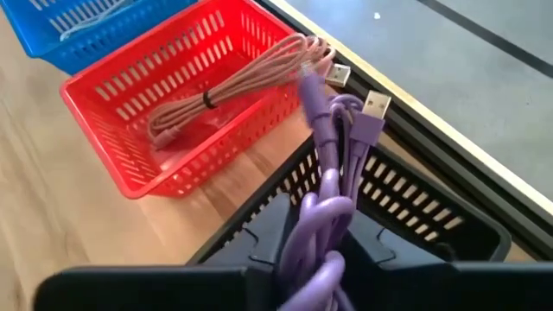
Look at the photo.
**Is the black basket near (429, 216) outside the sphere of radius 6 cm centered on the gripper fingertips? Answer in JSON.**
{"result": true}

**Looking at the picture, would you say the black basket near (429, 216) is left or right of the blue basket near (41, 17)? Answer in JSON.**
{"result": "right"}

**In this wrist-camera image, is the blue basket near (41, 17) closer to the camera than the black basket near (429, 216) or farther from it? Answer in JSON.**
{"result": "farther"}

